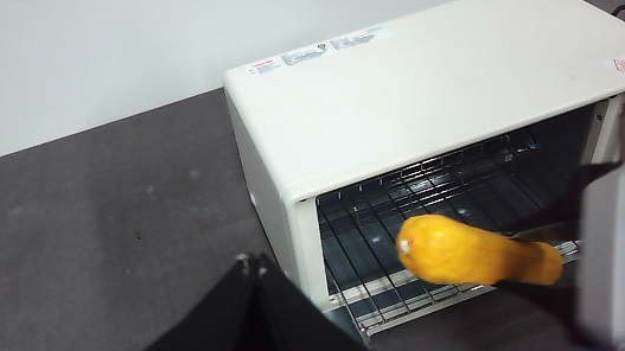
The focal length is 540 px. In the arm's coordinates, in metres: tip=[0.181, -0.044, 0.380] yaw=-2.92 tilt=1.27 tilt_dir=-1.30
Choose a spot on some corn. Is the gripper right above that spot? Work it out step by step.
Corn: pixel (471, 251)
Going straight down, the gripper lands: below the image
Error right in the image ≈ 0.094 m
Error up in the image ≈ 0.119 m
Image right, in the arm's axes = (cos(yaw), sin(yaw)) = (cos(-2.92), sin(-2.92)) = (-0.976, -0.220)
Image up, in the arm's axes = (-sin(yaw), cos(yaw)) = (0.220, -0.976)
Move = error right * image right + error up * image up = 0.094 * (-0.976, -0.220) + 0.119 * (0.220, -0.976) = (-0.066, -0.137) m
New position = tip + move = (0.181, -0.044) + (-0.066, -0.137) = (0.115, -0.181) m
Distance to move = sqrt((-0.066)^2 + (-0.137)^2) = 0.152 m
Lined up (within 0.02 m)? 0.152 >= 0.02, so no
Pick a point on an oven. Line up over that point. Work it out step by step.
Oven: pixel (423, 91)
Going straight down, the gripper lands: below the image
Error right in the image ≈ 0.118 m
Error up in the image ≈ 0.316 m
Image right, in the arm's axes = (cos(yaw), sin(yaw)) = (cos(-2.92), sin(-2.92)) = (-0.976, -0.220)
Image up, in the arm's axes = (-sin(yaw), cos(yaw)) = (0.220, -0.976)
Move = error right * image right + error up * image up = 0.118 * (-0.976, -0.220) + 0.316 * (0.220, -0.976) = (-0.046, -0.334) m
New position = tip + move = (0.181, -0.044) + (-0.046, -0.334) = (0.135, -0.378) m
Distance to move = sqrt((-0.046)^2 + (-0.334)^2) = 0.337 m
Lined up before moving (within 0.02 m)? 0.337 >= 0.02, so no
